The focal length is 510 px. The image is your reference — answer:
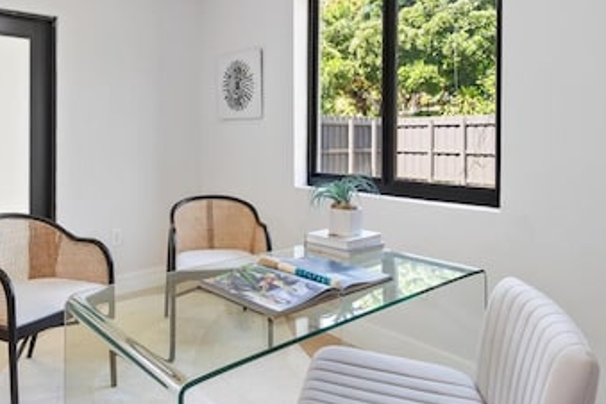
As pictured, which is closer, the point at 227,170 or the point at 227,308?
the point at 227,308

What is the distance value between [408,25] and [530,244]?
3.92 feet

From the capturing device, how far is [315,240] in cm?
190

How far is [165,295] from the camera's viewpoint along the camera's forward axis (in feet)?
4.75

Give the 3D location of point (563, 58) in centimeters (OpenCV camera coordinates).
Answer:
(96, -55, 201)

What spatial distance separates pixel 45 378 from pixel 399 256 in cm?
169

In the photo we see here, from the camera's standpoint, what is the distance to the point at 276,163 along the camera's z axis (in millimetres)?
3188

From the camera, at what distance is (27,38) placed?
294cm

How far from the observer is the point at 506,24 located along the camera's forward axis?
2.15 meters

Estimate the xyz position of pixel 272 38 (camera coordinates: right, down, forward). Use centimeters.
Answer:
(-20, -104, 314)

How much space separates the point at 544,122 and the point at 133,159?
2.55m

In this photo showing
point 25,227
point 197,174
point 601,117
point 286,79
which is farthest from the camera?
point 197,174

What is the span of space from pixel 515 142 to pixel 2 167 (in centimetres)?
279

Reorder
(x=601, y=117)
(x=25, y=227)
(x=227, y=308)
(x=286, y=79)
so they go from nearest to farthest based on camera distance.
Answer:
(x=227, y=308) → (x=601, y=117) → (x=25, y=227) → (x=286, y=79)

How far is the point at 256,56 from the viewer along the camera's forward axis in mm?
3239

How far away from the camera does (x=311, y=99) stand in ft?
10.2

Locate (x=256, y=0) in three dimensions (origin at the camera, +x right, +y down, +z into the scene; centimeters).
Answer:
(-32, -134, 324)

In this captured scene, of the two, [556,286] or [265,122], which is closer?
[556,286]

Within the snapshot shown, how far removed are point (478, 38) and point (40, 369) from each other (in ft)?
8.40

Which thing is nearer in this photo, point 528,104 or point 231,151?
point 528,104

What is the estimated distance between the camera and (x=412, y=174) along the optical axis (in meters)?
2.67

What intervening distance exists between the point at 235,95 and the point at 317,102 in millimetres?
657

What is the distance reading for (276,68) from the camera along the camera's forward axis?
313cm
